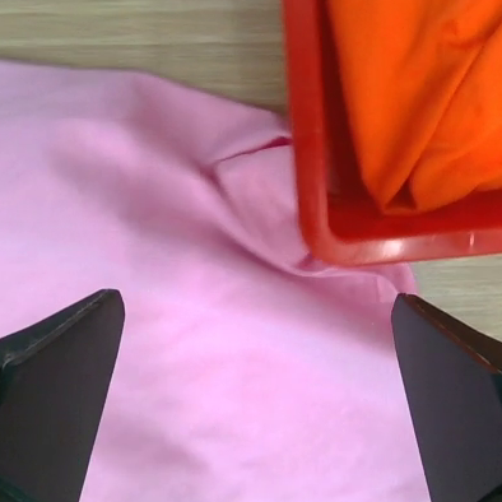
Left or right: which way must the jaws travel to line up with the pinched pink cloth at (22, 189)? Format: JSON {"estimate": "left"}
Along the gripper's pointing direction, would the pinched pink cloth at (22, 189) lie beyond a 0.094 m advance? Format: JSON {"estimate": true}
